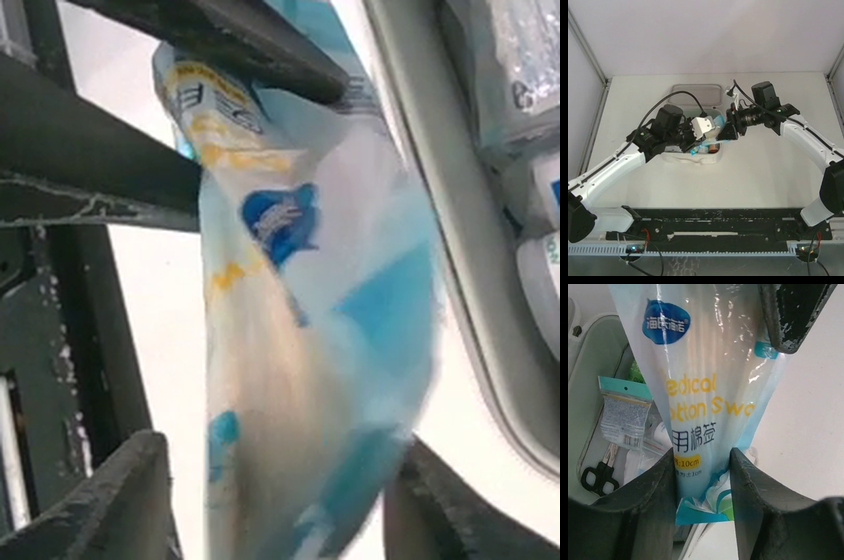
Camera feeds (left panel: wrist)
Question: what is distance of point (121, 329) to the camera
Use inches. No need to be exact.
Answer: 18 in from the camera.

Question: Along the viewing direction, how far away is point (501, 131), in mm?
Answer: Close to 335 mm.

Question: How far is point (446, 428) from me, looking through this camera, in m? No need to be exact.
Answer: About 0.35 m.

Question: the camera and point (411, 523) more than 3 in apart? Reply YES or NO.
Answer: YES

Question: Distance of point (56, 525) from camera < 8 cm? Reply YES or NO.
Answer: NO

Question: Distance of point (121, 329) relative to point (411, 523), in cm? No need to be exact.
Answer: Roughly 38 cm.

